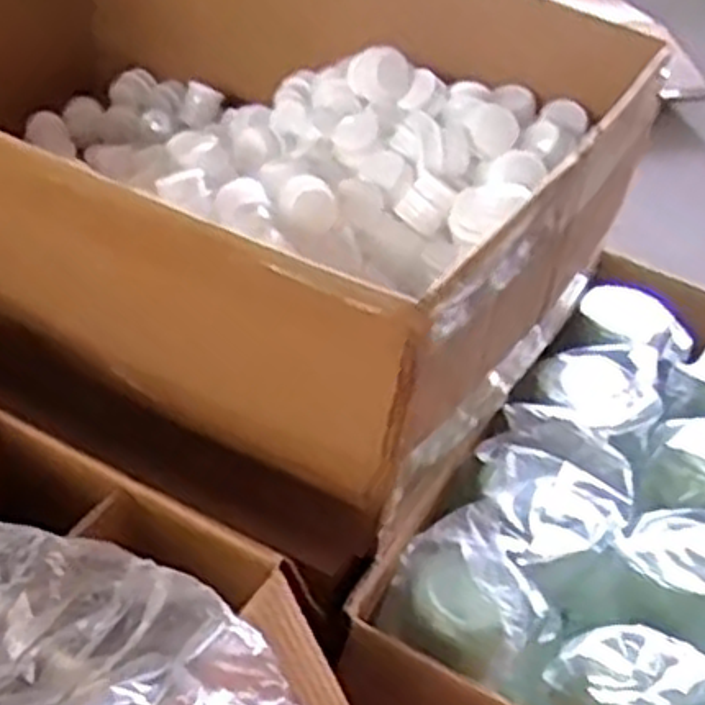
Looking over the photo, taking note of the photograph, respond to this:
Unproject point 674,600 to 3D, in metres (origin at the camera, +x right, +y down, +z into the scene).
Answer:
(0.238, 0.184, 0.754)

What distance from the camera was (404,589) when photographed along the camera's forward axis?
746 mm

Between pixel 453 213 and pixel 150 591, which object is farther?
pixel 453 213

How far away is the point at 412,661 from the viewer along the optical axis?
0.670 meters

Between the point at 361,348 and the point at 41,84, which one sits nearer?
the point at 361,348

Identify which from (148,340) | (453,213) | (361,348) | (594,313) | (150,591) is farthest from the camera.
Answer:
(594,313)

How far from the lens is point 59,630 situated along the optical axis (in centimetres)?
50.9

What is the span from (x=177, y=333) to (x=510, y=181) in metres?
0.268

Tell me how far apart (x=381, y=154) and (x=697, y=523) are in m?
0.376

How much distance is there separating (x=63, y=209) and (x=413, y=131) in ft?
1.002

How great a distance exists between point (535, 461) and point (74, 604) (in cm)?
42.6

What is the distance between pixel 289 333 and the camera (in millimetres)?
612

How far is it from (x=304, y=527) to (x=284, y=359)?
0.524ft

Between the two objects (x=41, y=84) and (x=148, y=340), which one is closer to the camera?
(x=148, y=340)

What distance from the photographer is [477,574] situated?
2.379 ft

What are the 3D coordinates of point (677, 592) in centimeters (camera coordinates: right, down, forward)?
(24.0, 17.7, 75.3)

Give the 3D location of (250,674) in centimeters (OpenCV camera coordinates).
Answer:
(-5.2, 16.2, 50.3)

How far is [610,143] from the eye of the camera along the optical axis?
2.659 ft

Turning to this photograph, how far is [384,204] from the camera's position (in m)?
0.780

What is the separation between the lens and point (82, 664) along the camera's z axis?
0.498 meters

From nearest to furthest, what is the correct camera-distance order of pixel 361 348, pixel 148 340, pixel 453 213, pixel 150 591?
pixel 150 591 → pixel 361 348 → pixel 148 340 → pixel 453 213

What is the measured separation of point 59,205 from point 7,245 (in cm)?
7.2

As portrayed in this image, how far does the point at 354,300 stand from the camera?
579 millimetres
